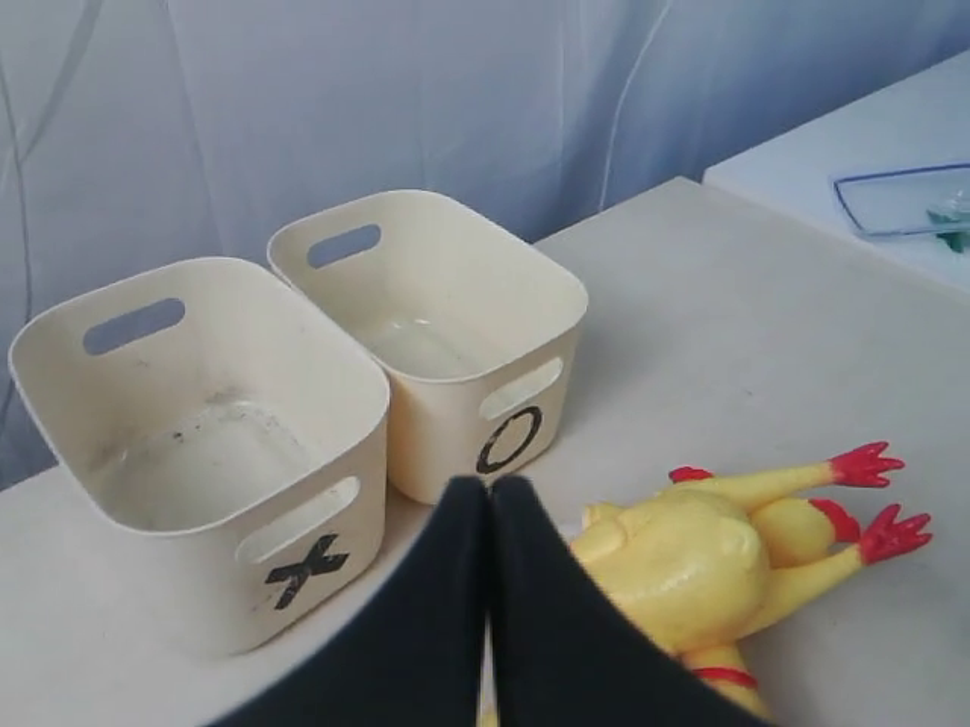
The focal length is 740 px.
up-down alignment to the small rubber chicken at 708,561, tool frame (cm; positive means up):
-18
gripper advance to level with the small rubber chicken at 708,561 (cm):
22
TCP lateral offset to the small rubber chicken at 708,561 (cm; use signs: + is right):
11
